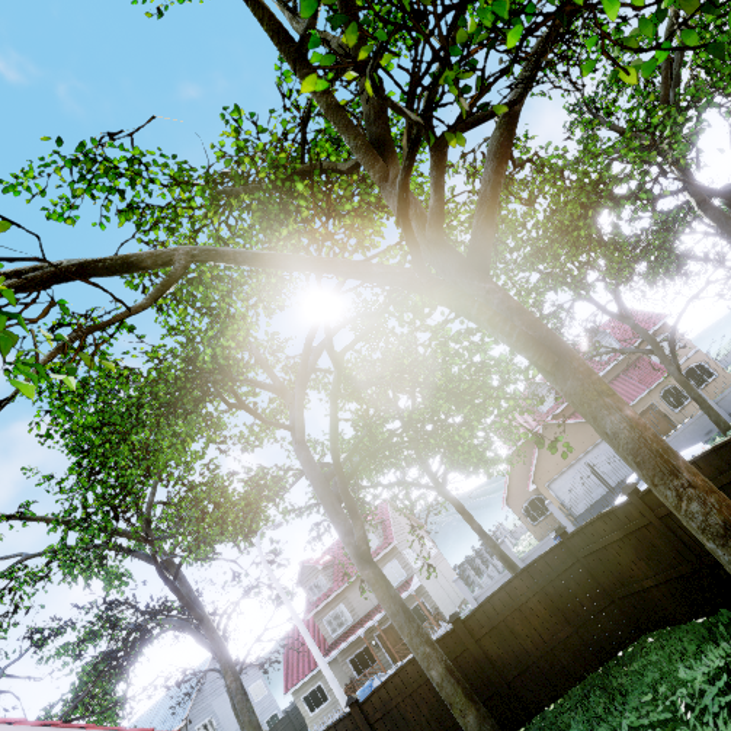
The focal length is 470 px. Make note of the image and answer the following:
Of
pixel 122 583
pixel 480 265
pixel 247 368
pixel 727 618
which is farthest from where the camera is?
pixel 122 583

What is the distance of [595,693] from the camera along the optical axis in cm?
913

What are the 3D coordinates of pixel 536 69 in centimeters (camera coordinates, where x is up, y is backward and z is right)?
(307, -471, 178)

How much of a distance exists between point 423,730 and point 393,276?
36.9ft

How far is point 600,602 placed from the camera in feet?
33.4

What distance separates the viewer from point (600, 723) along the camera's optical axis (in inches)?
314

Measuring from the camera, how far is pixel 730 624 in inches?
312

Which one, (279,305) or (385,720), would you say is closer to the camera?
(279,305)

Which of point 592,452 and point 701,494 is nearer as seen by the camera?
point 701,494

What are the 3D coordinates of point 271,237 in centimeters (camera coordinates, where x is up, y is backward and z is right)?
(234, -851, -171)

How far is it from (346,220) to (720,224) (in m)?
10.8

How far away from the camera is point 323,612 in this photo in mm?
33230

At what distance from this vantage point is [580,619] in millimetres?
10258

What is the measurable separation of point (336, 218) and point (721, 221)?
36.4ft

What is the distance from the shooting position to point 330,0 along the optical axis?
113 inches

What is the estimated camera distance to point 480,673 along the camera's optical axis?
10.8 meters

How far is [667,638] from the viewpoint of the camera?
29.4ft

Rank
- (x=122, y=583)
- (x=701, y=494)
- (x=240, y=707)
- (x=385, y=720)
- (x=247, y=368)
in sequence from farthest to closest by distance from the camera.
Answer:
(x=240, y=707)
(x=122, y=583)
(x=247, y=368)
(x=385, y=720)
(x=701, y=494)

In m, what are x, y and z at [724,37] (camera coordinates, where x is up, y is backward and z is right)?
(4.39, -5.98, 4.79)

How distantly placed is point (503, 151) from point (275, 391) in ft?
34.6

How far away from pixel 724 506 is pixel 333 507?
29.2 ft

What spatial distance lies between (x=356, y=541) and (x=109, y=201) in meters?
8.78

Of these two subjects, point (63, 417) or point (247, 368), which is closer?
point (63, 417)
